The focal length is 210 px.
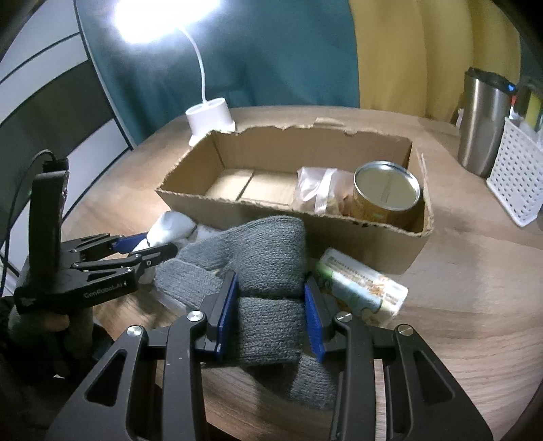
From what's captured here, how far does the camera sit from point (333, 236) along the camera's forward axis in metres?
0.143

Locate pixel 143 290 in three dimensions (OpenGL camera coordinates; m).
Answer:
(-0.142, -0.077, -0.196)

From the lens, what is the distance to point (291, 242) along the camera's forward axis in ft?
0.387

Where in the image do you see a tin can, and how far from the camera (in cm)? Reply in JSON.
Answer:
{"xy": [387, 193], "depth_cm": 13.2}

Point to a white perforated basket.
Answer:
(519,176)

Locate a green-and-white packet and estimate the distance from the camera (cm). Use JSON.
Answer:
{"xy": [360, 288], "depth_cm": 11.4}

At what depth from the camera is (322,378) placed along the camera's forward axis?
0.078 meters

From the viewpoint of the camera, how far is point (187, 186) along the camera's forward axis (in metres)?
0.245

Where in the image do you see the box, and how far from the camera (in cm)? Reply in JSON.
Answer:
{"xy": [373, 244], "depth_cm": 13.2}

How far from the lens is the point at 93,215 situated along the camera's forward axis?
13.11 inches

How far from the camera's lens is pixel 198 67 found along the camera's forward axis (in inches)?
17.59

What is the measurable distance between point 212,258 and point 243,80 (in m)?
0.510

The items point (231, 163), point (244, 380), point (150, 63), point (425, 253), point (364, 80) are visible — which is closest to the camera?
point (244, 380)

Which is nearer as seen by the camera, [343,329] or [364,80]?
[343,329]

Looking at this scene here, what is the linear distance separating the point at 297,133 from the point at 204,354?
0.734ft

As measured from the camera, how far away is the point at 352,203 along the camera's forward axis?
15.6 cm

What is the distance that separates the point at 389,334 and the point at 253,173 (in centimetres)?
25.3

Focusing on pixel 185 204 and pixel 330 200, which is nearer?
pixel 330 200

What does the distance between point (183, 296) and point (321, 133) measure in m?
0.203

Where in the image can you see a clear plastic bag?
[316,193]

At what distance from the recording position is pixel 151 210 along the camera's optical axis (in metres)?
0.289

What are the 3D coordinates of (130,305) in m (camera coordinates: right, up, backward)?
(-0.157, -0.095, -0.185)

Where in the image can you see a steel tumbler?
(482, 119)
